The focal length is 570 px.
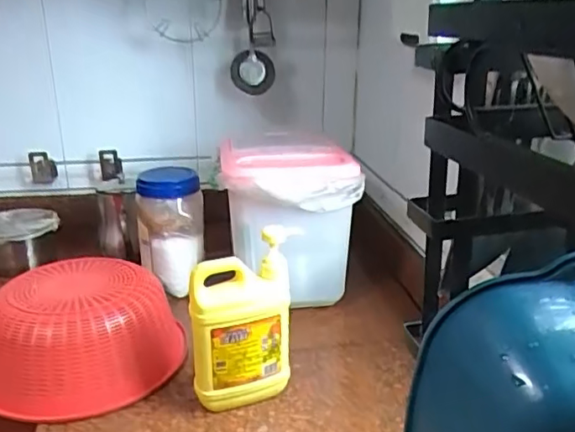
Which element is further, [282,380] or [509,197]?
[282,380]

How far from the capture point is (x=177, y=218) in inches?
36.86

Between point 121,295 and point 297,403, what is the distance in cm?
27.9

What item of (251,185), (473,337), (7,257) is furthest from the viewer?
(7,257)

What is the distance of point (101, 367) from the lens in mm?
720

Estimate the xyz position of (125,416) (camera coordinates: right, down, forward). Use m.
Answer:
(-0.206, 0.255, 0.723)

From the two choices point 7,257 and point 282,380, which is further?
point 7,257

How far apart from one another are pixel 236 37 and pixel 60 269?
0.525 meters

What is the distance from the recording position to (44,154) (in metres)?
1.158

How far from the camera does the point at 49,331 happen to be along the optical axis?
2.313 feet

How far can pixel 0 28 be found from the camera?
1034 mm

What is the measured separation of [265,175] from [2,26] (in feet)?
1.929

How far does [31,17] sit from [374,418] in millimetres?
890

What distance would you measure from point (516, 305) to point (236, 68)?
0.948 meters

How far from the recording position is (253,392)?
2.408ft

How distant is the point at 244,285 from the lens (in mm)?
690

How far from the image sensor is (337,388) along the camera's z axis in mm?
778

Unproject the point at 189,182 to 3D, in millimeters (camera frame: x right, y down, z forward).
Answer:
(-166, -57, 960)

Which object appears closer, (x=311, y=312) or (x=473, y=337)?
(x=473, y=337)

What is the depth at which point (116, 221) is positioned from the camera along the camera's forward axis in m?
1.035

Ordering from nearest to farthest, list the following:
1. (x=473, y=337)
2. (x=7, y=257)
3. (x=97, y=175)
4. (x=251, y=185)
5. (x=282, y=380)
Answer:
(x=473, y=337)
(x=282, y=380)
(x=251, y=185)
(x=7, y=257)
(x=97, y=175)

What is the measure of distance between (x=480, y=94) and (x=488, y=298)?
0.119 m

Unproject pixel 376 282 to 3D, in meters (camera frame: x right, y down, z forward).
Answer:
(0.177, 0.132, 1.132)
